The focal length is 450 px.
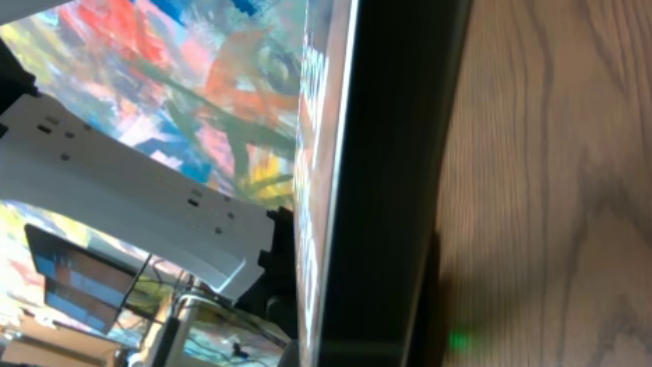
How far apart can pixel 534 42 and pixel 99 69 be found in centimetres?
96.6

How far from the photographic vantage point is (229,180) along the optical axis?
1.33 m

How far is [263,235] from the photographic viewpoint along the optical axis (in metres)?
0.35

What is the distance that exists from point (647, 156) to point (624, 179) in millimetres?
18

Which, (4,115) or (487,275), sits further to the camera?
(487,275)

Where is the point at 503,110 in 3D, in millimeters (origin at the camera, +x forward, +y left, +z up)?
(445, -171, 70)

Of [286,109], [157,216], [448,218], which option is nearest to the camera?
[157,216]

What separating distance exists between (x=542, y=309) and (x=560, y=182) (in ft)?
0.32

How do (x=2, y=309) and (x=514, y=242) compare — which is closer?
(x=514, y=242)

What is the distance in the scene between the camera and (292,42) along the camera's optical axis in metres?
0.90

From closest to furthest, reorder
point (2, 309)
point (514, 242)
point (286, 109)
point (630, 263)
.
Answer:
point (630, 263), point (514, 242), point (286, 109), point (2, 309)

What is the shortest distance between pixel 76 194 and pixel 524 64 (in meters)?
0.41

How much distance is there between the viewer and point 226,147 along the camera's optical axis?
3.971ft

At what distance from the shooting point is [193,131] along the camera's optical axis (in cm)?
118.5

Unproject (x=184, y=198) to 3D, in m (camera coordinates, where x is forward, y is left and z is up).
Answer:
(0.326, 0.102, -0.011)

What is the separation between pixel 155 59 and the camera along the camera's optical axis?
3.295ft

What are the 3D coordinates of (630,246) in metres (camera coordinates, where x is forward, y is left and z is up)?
(0.271, -0.182, -0.038)

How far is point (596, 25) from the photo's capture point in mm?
382

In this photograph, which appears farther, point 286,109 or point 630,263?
point 286,109

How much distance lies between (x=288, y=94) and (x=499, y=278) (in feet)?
2.43

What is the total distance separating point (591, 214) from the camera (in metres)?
0.30

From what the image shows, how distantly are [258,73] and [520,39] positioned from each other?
2.012 feet

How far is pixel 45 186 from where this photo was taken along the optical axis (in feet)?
0.92
